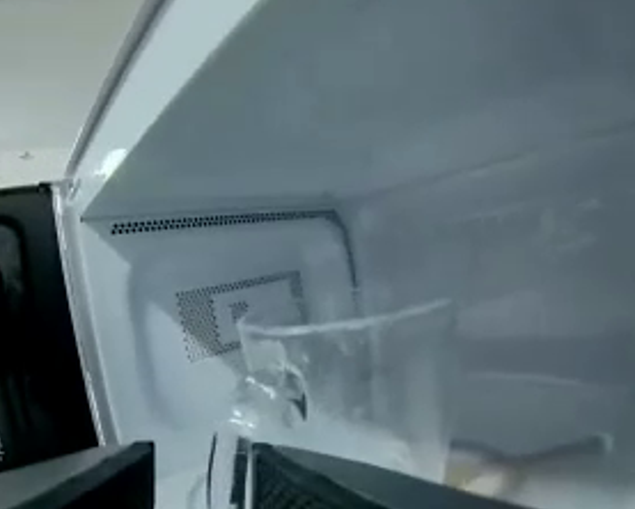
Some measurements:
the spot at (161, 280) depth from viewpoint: 21.5 cm
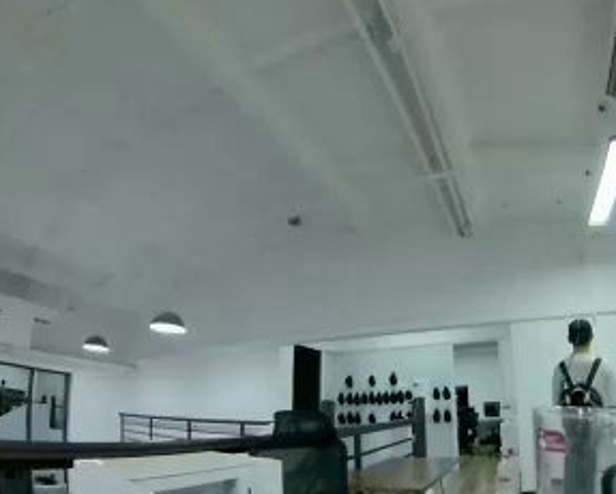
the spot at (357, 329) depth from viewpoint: 419.4 cm
